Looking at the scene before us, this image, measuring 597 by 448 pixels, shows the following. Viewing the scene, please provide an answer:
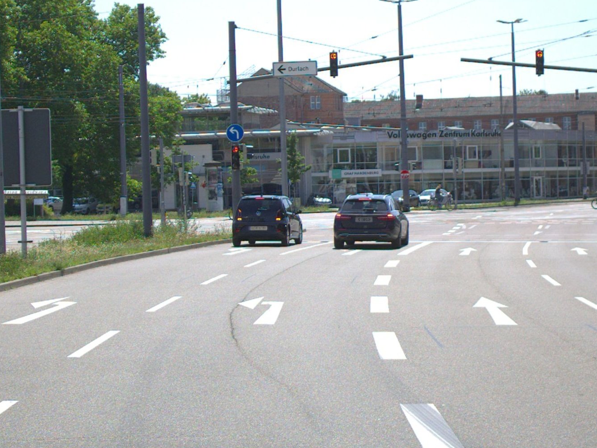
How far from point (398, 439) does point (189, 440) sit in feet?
4.44

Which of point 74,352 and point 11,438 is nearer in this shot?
point 11,438

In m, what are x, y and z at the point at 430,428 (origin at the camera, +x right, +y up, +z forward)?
(0.88, -1.36, 10.31)

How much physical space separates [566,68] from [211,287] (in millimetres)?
28264

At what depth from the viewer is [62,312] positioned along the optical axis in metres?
20.5

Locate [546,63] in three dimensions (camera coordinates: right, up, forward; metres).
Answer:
(8.28, 5.32, 51.48)

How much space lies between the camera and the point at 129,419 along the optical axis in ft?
35.4

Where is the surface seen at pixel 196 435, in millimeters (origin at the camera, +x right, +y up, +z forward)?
(-668, -1368, 10032)

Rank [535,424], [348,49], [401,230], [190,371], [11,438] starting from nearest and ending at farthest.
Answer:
[11,438] < [535,424] < [190,371] < [401,230] < [348,49]

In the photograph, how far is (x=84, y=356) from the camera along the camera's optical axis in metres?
14.7

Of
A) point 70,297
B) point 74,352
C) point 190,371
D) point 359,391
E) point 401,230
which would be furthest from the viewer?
point 401,230

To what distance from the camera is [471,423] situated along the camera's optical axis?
10630 millimetres

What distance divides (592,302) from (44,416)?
42.9 ft

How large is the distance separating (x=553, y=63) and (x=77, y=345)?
37.6 m

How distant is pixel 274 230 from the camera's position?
4362cm

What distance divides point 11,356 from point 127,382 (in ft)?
7.13

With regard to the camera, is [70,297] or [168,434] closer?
[168,434]

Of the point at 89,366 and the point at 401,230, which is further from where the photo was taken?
the point at 401,230

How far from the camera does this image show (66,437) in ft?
32.4

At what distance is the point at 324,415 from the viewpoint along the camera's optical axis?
10998 millimetres

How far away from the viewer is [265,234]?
43.8 metres

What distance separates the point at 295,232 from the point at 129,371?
1197 inches

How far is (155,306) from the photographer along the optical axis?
21.4m
